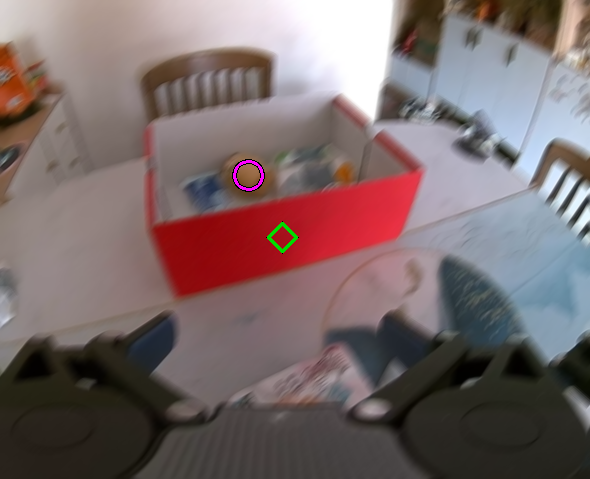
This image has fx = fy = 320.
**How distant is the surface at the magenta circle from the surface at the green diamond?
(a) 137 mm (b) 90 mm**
(a) 137 mm

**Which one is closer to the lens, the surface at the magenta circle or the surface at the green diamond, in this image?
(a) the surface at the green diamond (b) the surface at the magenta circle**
(a) the surface at the green diamond

